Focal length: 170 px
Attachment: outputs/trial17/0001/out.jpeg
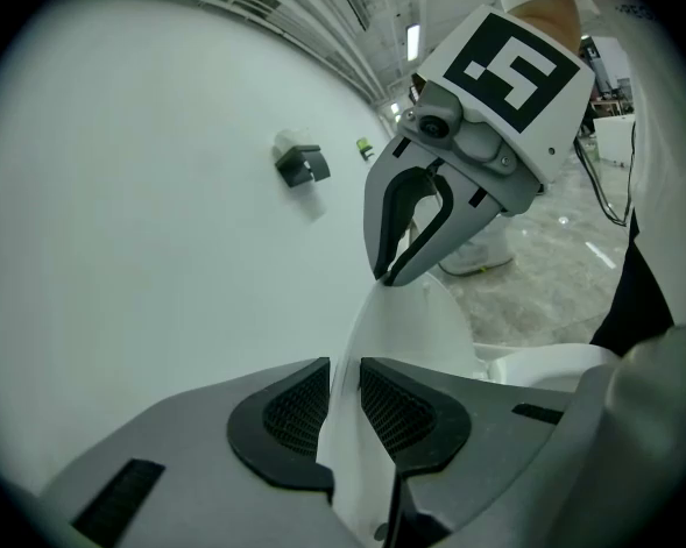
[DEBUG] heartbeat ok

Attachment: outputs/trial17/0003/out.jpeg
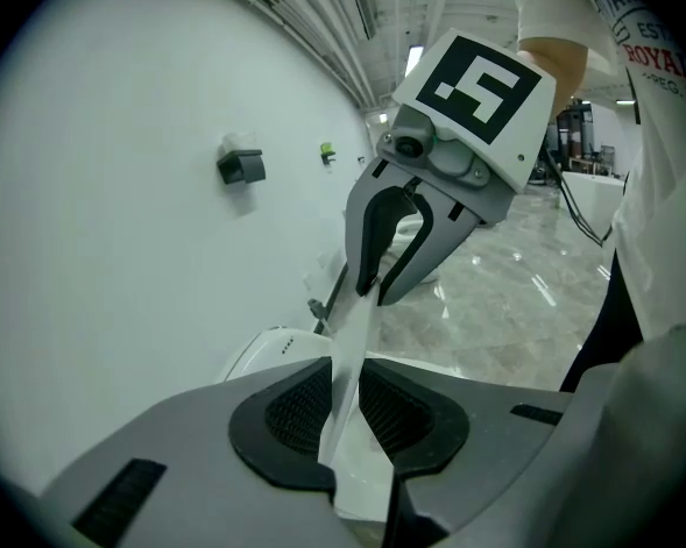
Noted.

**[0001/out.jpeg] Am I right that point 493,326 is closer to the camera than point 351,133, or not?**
yes

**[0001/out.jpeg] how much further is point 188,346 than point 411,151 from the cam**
0.139 m

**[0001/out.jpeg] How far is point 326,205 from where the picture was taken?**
0.732 m

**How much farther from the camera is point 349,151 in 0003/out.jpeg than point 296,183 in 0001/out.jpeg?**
1.835 m

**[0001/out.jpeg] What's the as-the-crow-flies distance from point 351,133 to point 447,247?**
1.791 m

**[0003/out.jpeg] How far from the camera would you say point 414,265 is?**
0.121 m

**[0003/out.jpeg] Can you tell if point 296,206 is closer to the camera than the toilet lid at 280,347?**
no

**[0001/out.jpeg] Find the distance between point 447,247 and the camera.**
0.109 m

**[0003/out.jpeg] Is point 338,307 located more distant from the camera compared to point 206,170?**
yes

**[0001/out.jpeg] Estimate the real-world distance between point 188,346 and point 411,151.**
0.420 m

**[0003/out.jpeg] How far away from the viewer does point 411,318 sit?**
1.080 m

